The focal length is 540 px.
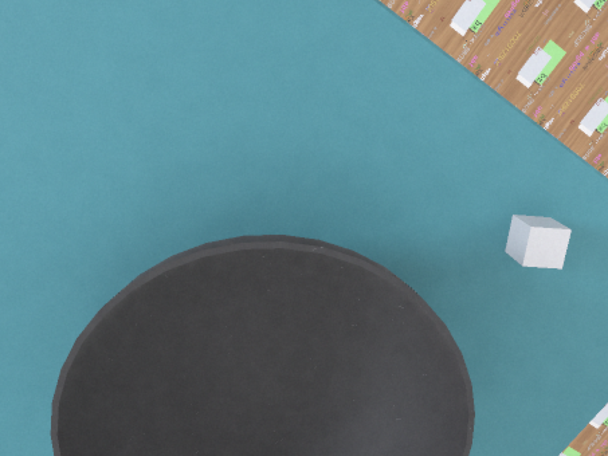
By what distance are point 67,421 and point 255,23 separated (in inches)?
8.37

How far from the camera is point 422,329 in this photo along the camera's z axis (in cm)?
27.6

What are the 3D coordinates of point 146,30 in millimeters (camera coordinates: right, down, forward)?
(-78, -98, 262)

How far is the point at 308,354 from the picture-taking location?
0.319 metres

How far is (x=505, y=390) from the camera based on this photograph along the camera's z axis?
0.340 metres

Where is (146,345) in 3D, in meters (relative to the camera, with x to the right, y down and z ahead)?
(-0.086, 0.064, 0.296)

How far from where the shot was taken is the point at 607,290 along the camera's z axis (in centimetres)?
32.2

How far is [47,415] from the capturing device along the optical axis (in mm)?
326

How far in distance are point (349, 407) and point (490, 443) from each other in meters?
0.102

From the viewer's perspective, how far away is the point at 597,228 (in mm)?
309

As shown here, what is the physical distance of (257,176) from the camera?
0.946ft

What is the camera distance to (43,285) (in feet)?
0.986
